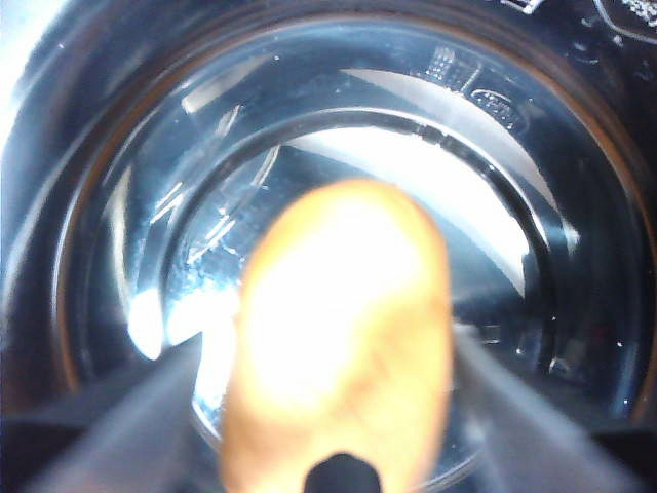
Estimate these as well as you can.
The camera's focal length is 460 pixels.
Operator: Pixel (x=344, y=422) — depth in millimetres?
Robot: 84
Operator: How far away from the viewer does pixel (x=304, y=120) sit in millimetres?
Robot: 181
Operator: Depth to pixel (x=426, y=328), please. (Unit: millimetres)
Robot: 92
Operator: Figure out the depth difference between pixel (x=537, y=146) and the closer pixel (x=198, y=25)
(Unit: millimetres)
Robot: 34
